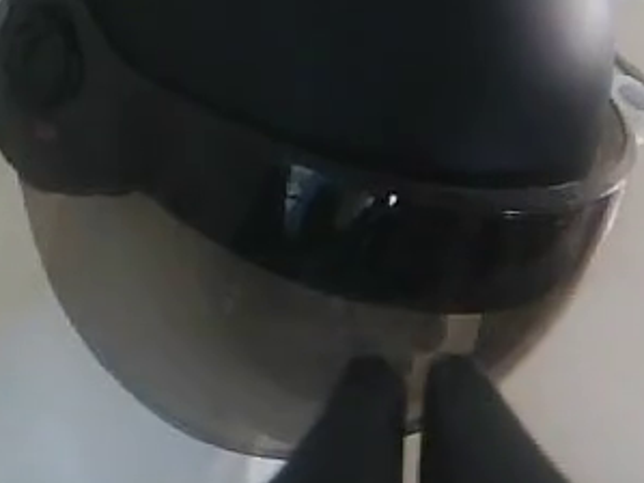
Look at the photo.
the point at (591,83) further than 10 cm from cam
yes

Distance from camera to the point at (574,184): does it exceed 20 cm?
yes

Distance of the point at (395,76) from the lens? [cm]
27.7 cm

How far off is the point at (485,210) from the point at (574,184)? [cm]
3.9 cm

